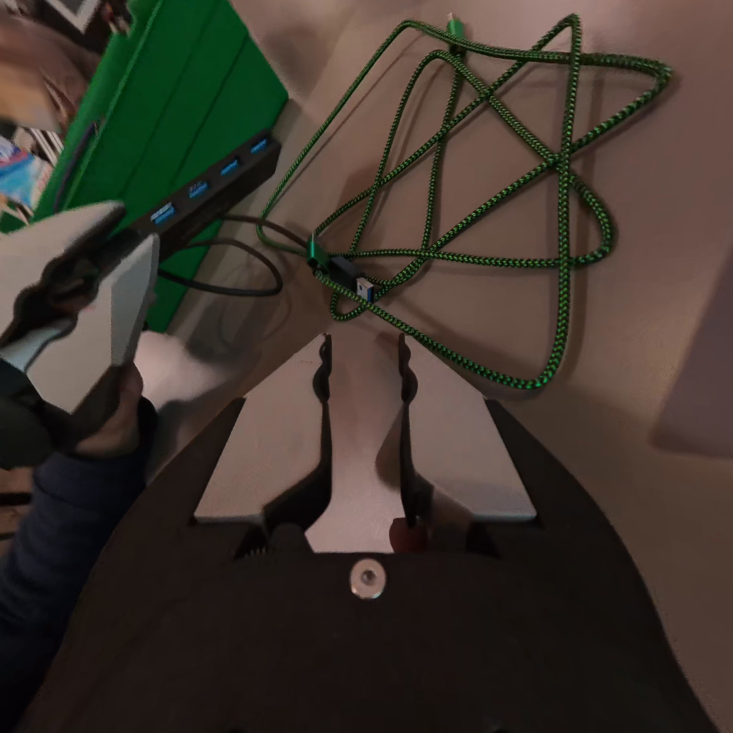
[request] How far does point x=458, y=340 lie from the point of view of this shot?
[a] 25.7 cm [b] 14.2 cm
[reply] [b]
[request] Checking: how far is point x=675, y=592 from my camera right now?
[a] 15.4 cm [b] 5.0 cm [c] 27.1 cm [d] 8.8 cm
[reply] [d]
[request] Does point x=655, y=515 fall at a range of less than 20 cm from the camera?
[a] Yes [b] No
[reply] [a]
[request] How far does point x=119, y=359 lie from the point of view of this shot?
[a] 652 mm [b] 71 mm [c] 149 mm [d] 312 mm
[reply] [c]
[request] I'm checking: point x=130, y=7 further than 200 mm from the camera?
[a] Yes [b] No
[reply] [a]
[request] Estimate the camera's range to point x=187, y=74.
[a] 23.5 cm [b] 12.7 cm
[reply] [a]
